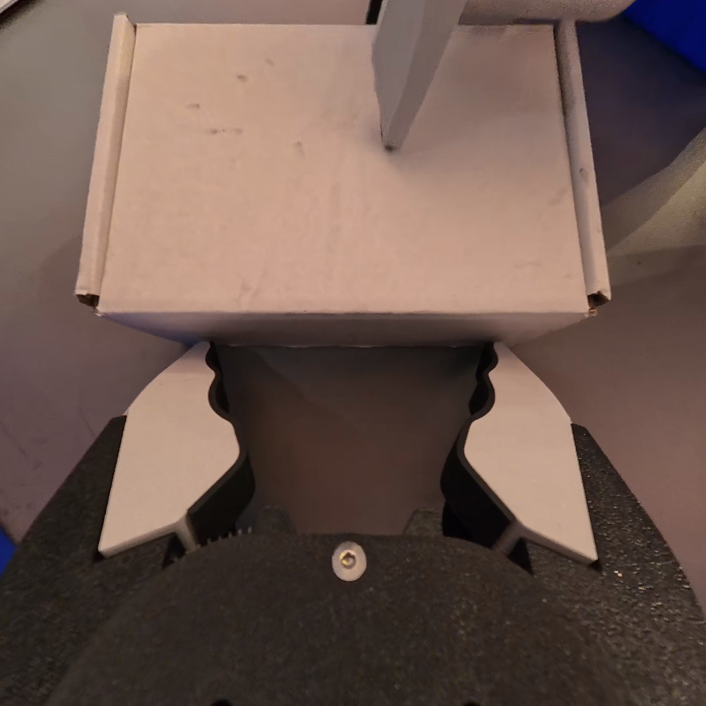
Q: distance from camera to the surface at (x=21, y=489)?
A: Looks like 0.127 meters.
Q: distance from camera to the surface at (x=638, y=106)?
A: Looks like 0.160 meters.
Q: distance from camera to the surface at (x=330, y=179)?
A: Looks like 0.093 meters.
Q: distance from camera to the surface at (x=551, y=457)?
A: Looks like 0.072 meters.
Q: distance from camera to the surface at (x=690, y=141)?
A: Looks like 0.156 meters.
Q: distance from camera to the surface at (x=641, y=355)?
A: Looks like 0.138 meters.
